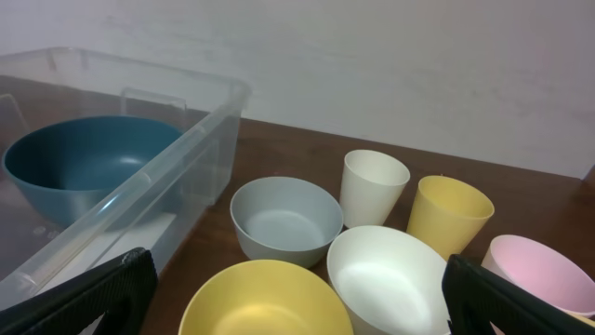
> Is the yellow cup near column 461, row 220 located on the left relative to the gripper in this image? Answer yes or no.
No.
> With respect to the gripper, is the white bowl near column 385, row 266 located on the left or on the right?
right
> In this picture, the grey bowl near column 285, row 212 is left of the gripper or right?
left
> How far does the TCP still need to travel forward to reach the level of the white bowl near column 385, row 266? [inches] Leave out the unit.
6.9
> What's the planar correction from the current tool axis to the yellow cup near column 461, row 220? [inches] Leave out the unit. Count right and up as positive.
(6.3, -3.8)
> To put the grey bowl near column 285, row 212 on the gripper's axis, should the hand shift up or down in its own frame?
down
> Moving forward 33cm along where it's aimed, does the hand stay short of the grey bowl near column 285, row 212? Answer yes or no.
No.
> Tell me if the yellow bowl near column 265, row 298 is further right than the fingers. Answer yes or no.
No.
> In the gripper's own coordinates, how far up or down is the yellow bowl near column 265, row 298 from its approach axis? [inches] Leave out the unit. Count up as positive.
-5.6
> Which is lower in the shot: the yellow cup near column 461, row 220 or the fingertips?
The fingertips.
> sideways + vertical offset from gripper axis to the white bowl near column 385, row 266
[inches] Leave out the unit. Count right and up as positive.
(3.7, -6.2)
